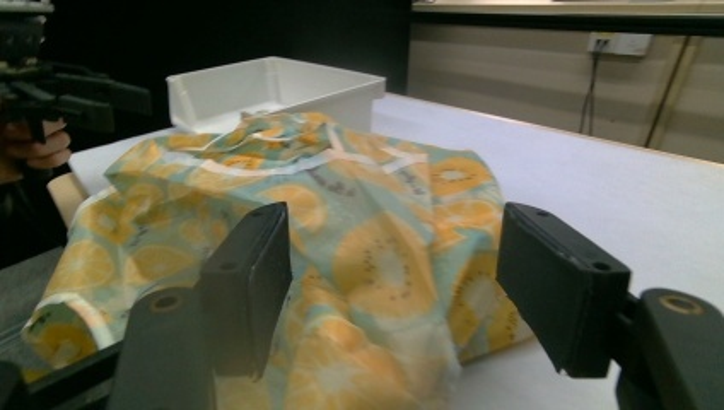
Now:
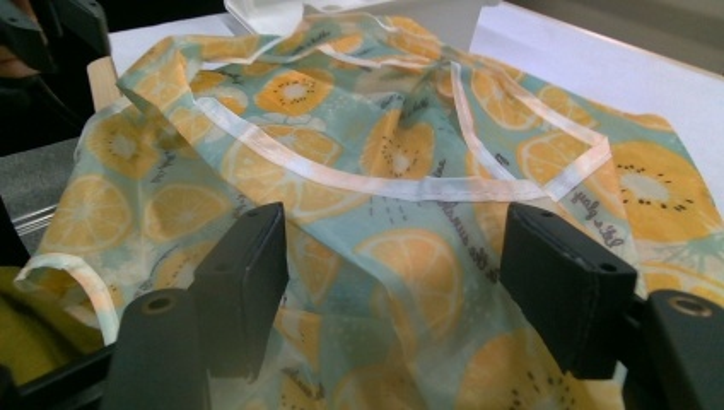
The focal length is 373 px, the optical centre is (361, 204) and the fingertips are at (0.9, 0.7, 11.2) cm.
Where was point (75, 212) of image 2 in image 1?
[71, 265]
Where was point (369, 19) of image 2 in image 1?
[288, 117]
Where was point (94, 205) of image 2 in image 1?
[86, 259]
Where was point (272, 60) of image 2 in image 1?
[221, 150]
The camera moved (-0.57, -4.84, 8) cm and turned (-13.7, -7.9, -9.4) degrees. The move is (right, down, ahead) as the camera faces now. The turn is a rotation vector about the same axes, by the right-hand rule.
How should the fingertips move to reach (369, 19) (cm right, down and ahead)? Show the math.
In image 1: (288, 117)
Lens distortion: small, but the point shifts too little to triangulate reliably
Estimated depth ≈ 24.2 cm
Right of the camera = (x - centre x) * depth / focal length = (369 - 361) * 24.2 / 373 = 0.5 cm
Down from the camera = (y - centre y) * depth / focal length = (19 - 204) * 24.2 / 373 = -12.0 cm
From the fingertips = (right, down, depth) - fingertips = (0.5, -12.0, 24.2) - (0.9, 0.7, 11.2) = (-0.4, -12.7, 13.0) cm
Would closing now pinch that exact spot? no
